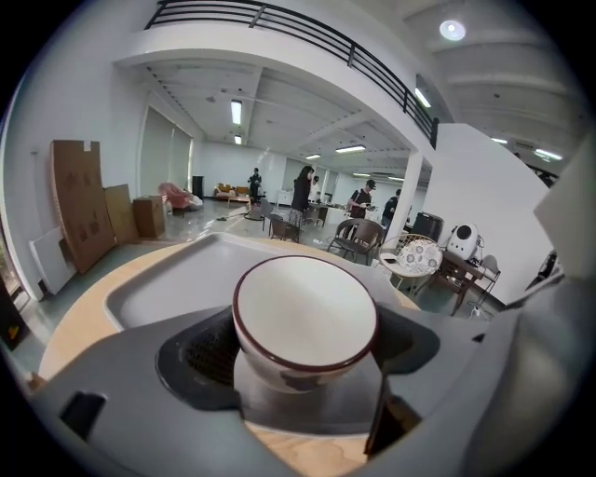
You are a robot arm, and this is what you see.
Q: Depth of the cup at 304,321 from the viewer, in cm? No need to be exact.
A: 7 centimetres
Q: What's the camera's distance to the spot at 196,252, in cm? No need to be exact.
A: 22 centimetres
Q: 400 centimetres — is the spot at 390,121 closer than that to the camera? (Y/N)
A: Y
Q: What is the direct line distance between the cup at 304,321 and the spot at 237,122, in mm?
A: 4066 millimetres
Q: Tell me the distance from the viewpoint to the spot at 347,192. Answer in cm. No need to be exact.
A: 505 centimetres
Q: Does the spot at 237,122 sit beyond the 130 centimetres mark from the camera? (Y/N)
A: Y
